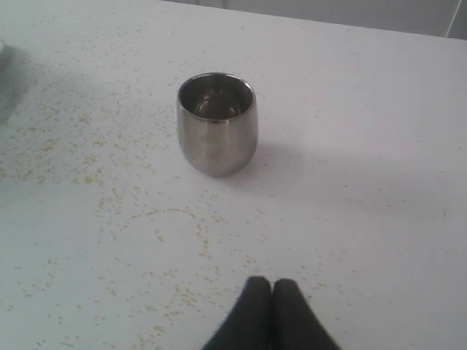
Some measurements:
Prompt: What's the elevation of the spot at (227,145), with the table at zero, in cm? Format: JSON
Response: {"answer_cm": 5}

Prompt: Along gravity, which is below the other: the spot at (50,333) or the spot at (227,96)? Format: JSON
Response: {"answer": "spot at (50,333)"}

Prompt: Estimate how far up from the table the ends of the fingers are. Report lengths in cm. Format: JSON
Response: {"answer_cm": 20}

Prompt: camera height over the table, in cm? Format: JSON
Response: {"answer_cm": 32}

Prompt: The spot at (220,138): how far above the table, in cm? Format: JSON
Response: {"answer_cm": 6}

